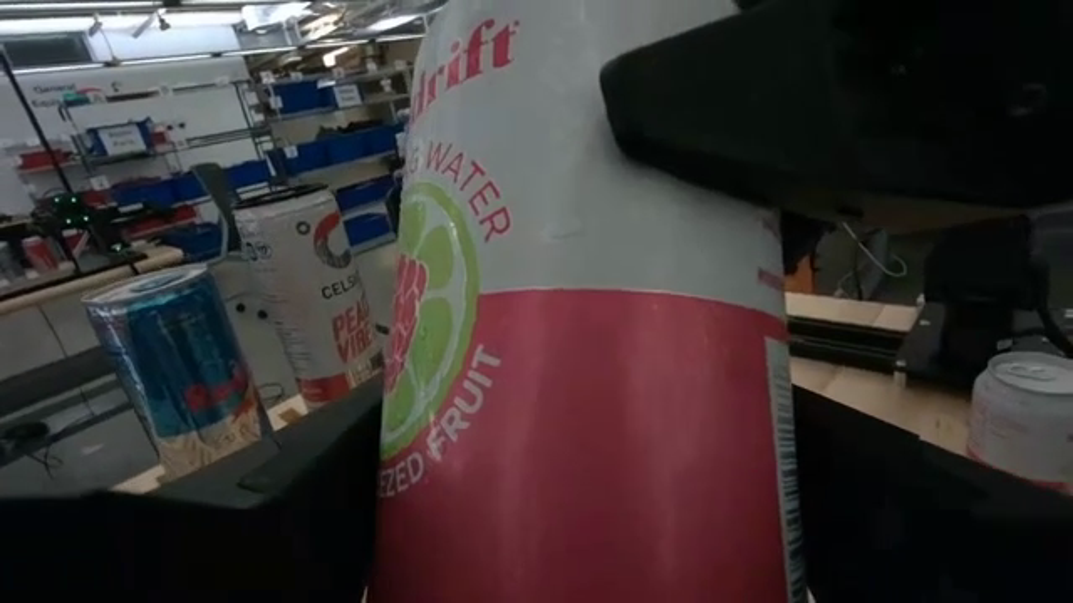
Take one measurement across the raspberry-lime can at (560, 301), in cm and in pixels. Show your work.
Real span ≈ 5.9 cm
Edges: (394, 301), (783, 301)
Span in pixels = 783 − 394 = 389 px
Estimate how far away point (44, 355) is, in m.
2.569
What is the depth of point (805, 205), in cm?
8.3
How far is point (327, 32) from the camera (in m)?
4.941
